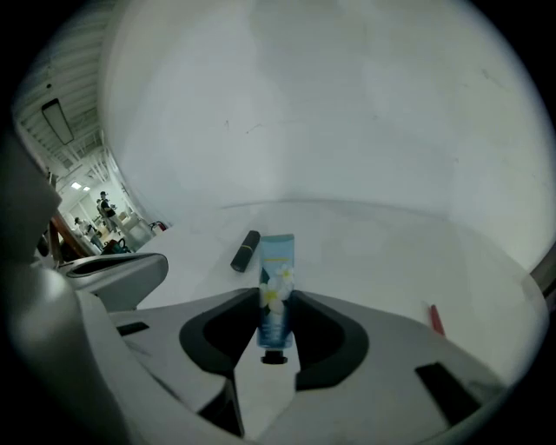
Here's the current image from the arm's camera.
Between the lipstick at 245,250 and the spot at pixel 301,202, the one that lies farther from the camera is the spot at pixel 301,202.
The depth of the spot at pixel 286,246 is 13 cm.
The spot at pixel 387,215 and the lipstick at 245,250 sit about 27 cm from each other.
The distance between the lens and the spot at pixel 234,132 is 27 cm.
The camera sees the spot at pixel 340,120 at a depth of 18 cm.
